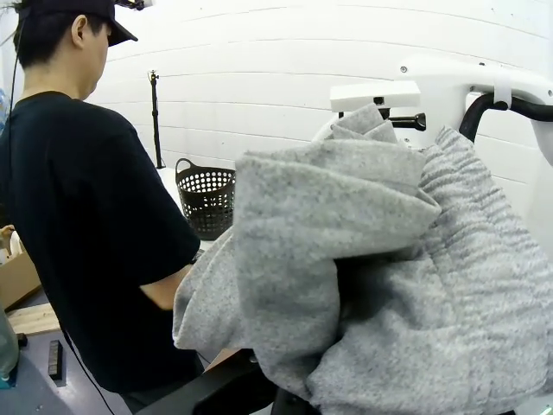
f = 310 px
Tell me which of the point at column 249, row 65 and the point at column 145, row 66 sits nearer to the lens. point at column 249, row 65
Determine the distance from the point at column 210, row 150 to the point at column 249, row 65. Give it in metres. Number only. 0.62
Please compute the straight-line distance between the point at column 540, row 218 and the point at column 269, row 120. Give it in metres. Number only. 1.67
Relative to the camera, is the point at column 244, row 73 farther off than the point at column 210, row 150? no
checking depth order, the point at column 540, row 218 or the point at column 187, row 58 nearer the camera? point at column 540, row 218
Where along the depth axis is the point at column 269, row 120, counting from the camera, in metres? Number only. 1.76
